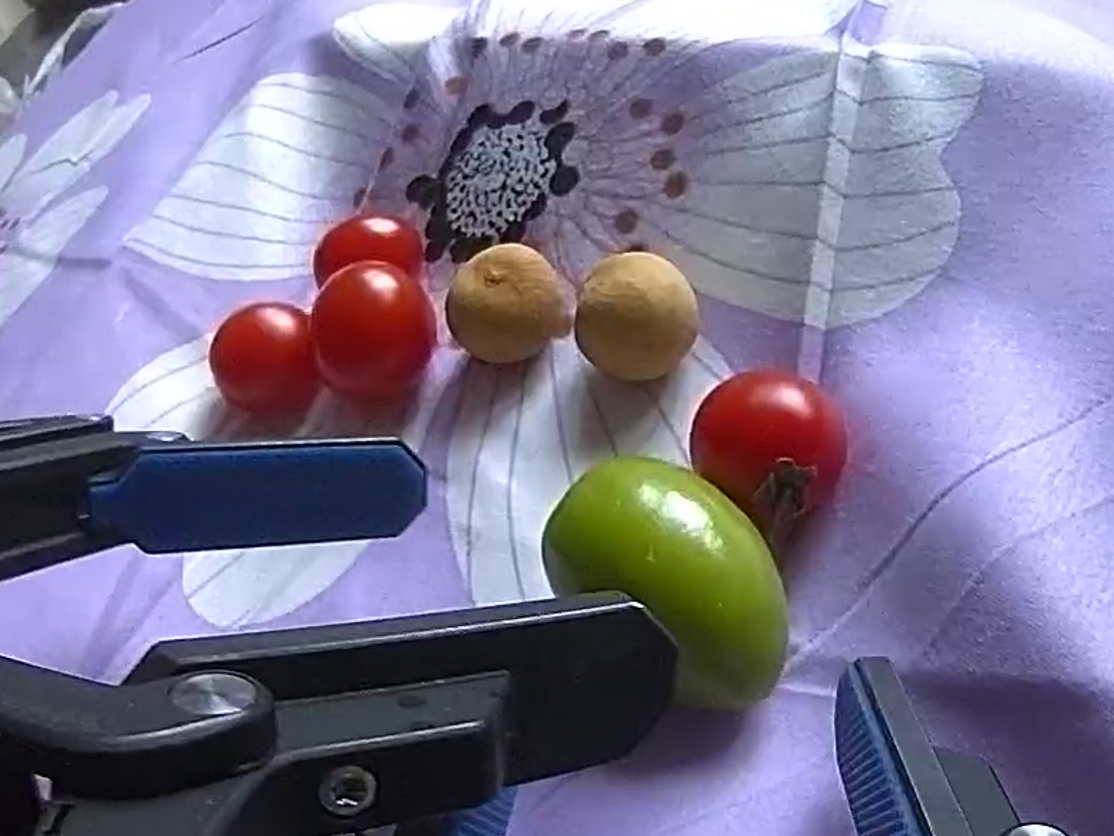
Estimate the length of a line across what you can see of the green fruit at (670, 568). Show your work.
Actual size ≈ 4.3 cm
Edge pixels: (574, 485), (783, 667)
Size in pixels = √((783 − 574)² + (667 − 485)²) = 277 px
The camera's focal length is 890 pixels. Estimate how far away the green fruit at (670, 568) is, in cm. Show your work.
Depth = focal length × actual size ÷ size in pixels = 890 × 4.3 ÷ 277 = 13.8 cm
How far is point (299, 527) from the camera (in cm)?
14.2
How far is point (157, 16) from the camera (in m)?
0.396
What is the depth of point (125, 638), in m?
0.163
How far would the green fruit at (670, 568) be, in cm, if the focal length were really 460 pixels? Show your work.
Depth = focal length × actual size ÷ size in pixels = 460 × 4.3 ÷ 277 = 7.1 cm
